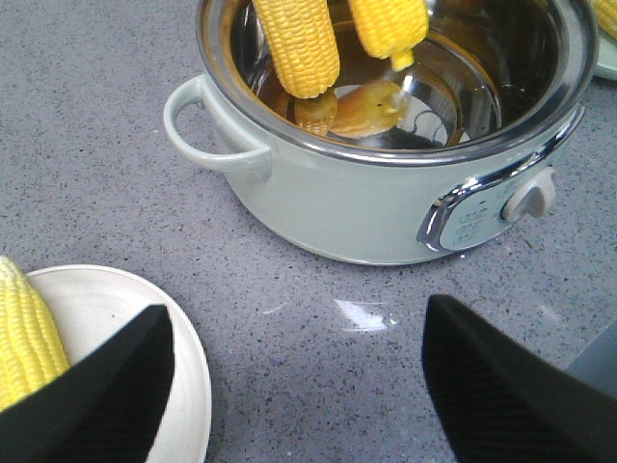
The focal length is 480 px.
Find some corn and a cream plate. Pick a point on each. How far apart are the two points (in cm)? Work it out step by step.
Corn: at (299, 31), depth ≈ 31.6 cm
Cream plate: at (93, 299), depth ≈ 33.1 cm
Gap in the image plane ≈ 22.9 cm
Depth gap = 33.1 - 31.6 = 1.5 cm
Straight-line distance = sqrt(gap in the image plane^2 + depth gap^2) = sqrt(22.9^2 + 1.5^2) = 22.9 cm
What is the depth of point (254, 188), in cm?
30.7
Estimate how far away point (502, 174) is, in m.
0.25
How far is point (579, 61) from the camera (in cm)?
27.0
